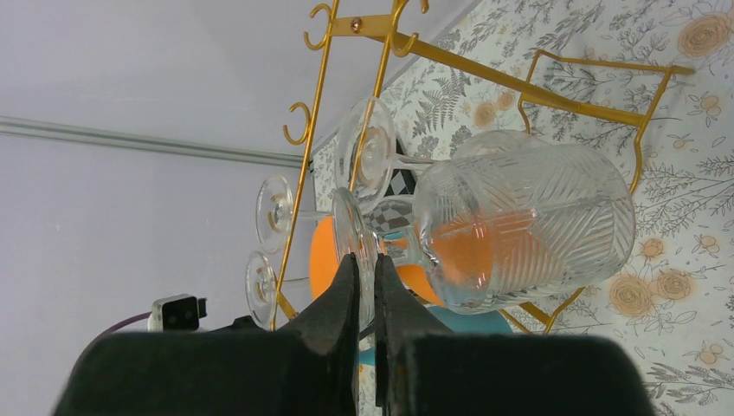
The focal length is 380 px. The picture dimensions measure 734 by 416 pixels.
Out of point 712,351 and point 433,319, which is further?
point 712,351

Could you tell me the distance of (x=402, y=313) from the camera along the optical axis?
0.277 feet

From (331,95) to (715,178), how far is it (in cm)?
67.8

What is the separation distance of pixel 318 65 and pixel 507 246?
0.678 metres

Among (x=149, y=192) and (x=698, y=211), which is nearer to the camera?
(x=698, y=211)

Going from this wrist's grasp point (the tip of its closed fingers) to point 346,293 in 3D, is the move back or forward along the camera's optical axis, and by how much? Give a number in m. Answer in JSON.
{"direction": "back", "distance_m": 0.052}

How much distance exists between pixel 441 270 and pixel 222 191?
97.3 cm

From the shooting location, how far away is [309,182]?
3.659 ft

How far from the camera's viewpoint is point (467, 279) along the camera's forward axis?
145 millimetres

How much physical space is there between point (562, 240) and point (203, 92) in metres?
0.799

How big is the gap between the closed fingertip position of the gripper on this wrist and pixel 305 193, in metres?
1.010

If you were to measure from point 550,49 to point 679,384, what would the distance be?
403mm

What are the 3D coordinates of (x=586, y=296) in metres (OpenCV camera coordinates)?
(0.252, 0.098, 0.433)

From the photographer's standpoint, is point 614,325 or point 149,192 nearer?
point 614,325

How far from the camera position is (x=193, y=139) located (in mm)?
957

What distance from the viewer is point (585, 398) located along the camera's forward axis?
0.030 m

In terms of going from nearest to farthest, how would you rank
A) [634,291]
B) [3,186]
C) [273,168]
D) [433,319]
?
[433,319]
[634,291]
[3,186]
[273,168]

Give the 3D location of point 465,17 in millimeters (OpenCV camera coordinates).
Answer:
(157, -322, 615)

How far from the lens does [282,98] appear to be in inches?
32.52

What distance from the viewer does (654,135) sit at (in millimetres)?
384

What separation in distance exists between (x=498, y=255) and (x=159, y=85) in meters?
0.804

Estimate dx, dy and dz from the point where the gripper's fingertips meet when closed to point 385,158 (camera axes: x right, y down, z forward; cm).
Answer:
(0.9, -4.9, 6.1)

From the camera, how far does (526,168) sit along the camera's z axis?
153mm

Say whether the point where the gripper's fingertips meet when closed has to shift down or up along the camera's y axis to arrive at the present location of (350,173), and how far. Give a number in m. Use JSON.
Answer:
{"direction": "up", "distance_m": 0.042}

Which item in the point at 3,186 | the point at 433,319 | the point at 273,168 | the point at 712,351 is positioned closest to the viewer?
the point at 433,319

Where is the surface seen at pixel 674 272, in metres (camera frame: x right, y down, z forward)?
(0.299, 0.059, 0.364)

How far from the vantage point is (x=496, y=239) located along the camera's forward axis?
0.457ft
